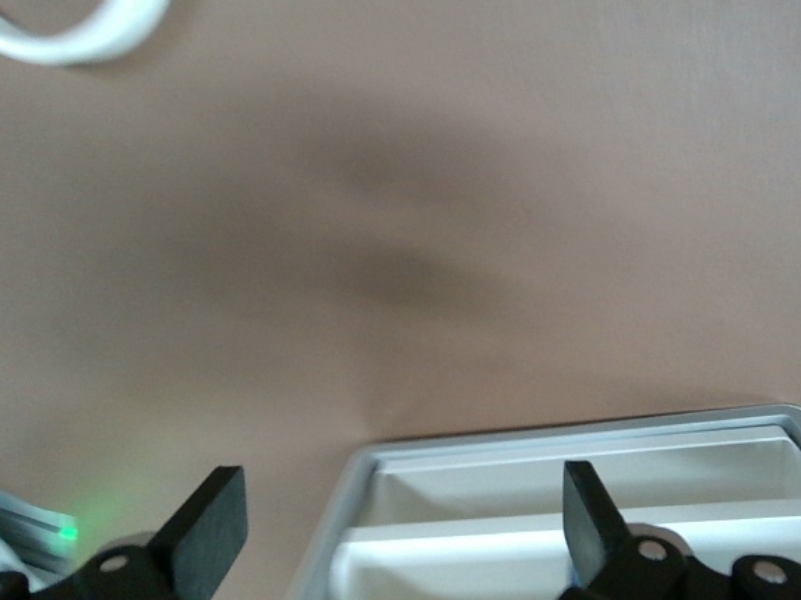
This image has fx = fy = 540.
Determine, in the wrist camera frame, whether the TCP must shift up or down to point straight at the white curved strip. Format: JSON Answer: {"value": "up"}
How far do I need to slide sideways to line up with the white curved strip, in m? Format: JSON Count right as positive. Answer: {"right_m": -0.154}
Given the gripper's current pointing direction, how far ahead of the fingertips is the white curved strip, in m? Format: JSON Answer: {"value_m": 0.138}
